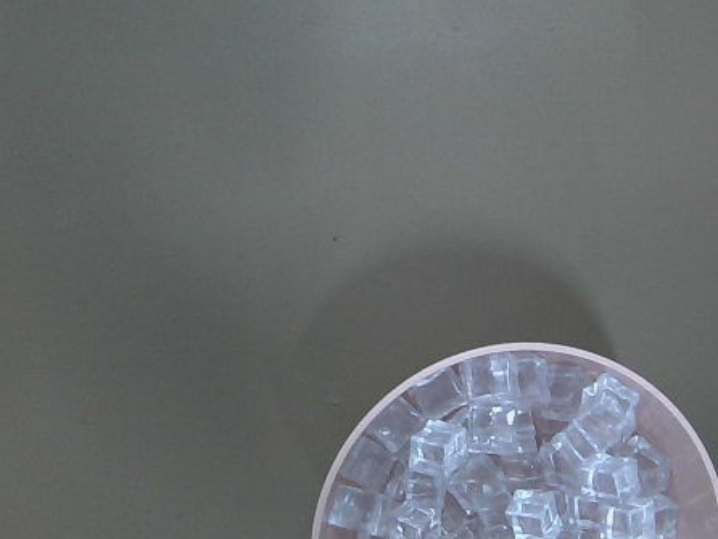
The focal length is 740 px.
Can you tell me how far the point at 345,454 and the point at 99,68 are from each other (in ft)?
0.827

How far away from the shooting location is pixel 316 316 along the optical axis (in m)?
0.427

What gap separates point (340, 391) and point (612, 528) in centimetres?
16.5

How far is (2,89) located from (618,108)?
0.343 m

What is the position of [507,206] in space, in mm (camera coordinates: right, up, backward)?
(86, 36, -426)

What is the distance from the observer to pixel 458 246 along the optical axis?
0.427 meters

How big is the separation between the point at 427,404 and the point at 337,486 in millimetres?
57

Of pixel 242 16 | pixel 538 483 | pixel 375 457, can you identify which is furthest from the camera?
pixel 242 16

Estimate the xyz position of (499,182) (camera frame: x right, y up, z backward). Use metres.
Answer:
(0.081, 0.050, -0.426)

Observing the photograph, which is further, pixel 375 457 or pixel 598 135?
pixel 598 135

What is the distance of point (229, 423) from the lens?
429mm

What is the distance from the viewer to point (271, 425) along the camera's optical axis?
429mm

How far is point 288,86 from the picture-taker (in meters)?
0.424

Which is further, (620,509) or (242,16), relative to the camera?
(242,16)

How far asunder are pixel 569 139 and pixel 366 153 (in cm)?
11.7

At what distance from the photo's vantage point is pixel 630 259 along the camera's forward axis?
0.428 m

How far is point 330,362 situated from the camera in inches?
16.86

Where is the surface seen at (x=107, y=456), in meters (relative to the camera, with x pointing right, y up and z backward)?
(-0.142, -0.106, -0.429)

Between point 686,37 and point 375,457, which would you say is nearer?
point 375,457

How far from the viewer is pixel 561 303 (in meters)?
0.428

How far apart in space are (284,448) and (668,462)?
21.0 centimetres

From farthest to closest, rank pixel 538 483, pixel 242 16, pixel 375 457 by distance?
pixel 242 16, pixel 538 483, pixel 375 457

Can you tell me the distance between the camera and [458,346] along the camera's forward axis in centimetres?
42.9
